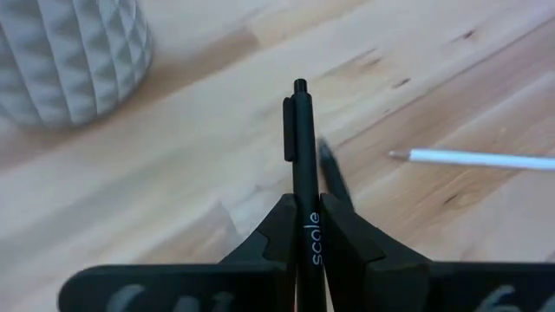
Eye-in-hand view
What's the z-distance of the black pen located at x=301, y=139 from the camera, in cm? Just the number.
11.4

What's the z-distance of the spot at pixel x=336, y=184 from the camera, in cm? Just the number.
17.1

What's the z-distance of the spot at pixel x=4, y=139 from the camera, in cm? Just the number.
19.3

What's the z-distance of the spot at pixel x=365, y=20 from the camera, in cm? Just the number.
23.4

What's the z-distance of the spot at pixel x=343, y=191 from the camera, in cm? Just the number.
16.9

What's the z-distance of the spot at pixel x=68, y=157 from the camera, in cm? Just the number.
18.8

